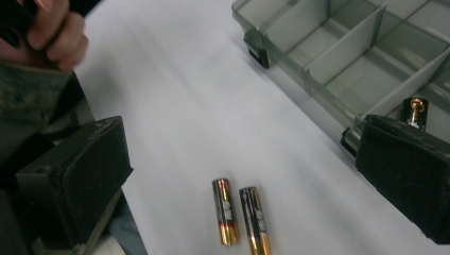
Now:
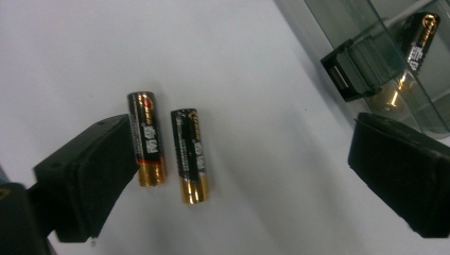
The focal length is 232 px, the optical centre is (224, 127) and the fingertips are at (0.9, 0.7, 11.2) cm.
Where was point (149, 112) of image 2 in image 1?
[225, 191]
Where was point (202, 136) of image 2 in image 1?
[261, 205]
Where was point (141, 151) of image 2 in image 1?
[221, 218]
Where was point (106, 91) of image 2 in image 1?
[199, 180]
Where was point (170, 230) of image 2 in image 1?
out of view
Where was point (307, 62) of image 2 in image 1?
[332, 145]
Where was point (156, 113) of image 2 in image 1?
[230, 191]
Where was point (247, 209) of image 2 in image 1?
out of view
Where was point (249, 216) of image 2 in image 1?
out of view
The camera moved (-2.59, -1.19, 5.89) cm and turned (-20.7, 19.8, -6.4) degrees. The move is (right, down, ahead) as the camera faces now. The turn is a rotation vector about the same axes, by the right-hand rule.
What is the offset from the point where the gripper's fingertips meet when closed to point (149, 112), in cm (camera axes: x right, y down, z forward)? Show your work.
In image 1: (225, 191)
Lens distortion: small
Corrected for the turn = (225, 191) rotated by (20.7, -19.8, 6.4) degrees = (139, 101)
Disparity in y = 101 − 112 = -11 px
Pixels from centre = 101 − 127 = -26 px
Depth = (focal length × move down − pixels from centre × move ahead) / disparity = (232 × (-1.19) − (-26) × 5.89) / (-11) = (-276.08 − (-153.14)) / (-11) = -122.94 / (-11) = 11.2 cm
Right of the camera = (x − centre x) × depth / focal length = (149 − 224) × 11.2 / 232 = -3.6 cm
Down from the camera = (y − centre y) × depth / focal length = (112 − 127) × 11.2 / 232 = -0.7 cm
Offset = (right, down, depth) − fingertips = (-3.6, -0.7, 11.2) − (0.9, 0.7, 11.2) = (-4.5, -1.4, 0.0) cm
Is that point where the fingertips would close? maybe
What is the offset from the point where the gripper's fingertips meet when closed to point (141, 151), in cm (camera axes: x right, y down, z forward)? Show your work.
In image 1: (221, 218)
Lens distortion: small
Corrected for the turn = (221, 218) rotated by (20.7, -19.8, 6.4) degrees = (134, 127)
Disparity in y = 127 − 151 = -24 px
Pixels from centre = 127 − 127 = 0 px
Depth = (focal length × move down − pixels from centre × move ahead) / disparity = (232 × (-1.19) − 0 × 5.89) / (-24) = (-276.08 − 0) / (-24) = -276.08 / (-24) = 11.5 cm
Right of the camera = (x − centre x) × depth / focal length = (141 − 224) × 11.5 / 232 = -4.1 cm
Down from the camera = (y − centre y) × depth / focal length = (151 − 127) × 11.5 / 232 = 1.2 cm
Offset = (right, down, depth) − fingertips = (-4.1, 1.2, 11.5) − (0.9, 0.7, 11.2) = (-5.0, 0.5, 0.3) cm
Is that point where the fingertips would close? no
